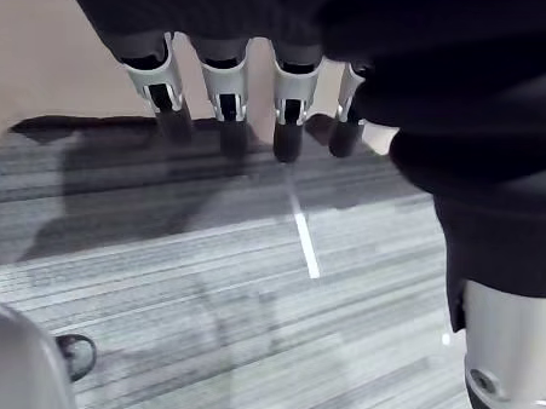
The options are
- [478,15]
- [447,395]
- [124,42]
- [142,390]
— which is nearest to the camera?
[478,15]

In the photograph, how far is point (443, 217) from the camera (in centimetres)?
7.1

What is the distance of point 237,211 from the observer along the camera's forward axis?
2.201 feet

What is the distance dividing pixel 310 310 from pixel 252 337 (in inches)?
4.46

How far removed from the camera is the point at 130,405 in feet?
1.770

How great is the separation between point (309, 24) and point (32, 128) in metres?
0.688

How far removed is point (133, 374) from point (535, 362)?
1.942 feet

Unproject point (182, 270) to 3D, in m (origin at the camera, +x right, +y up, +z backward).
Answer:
(-0.148, -0.109, -0.616)

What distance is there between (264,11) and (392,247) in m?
0.732

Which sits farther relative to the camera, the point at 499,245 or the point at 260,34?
the point at 260,34

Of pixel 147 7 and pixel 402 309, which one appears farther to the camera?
pixel 402 309

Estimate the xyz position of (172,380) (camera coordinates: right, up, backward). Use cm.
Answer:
(-15.0, -26.5, -56.4)

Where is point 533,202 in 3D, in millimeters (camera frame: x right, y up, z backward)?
(38, 0, -50)

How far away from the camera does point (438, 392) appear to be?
0.686 m

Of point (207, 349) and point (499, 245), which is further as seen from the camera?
point (207, 349)

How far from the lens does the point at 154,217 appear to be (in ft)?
2.076

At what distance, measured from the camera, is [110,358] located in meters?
0.552

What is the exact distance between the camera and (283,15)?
2.80 inches

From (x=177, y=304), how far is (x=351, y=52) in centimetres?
58.9

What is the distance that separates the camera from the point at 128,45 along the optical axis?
0.101 meters

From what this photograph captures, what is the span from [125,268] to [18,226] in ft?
0.522

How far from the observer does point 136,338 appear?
568mm

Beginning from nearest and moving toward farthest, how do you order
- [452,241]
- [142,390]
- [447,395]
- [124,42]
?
[452,241] < [124,42] < [142,390] < [447,395]
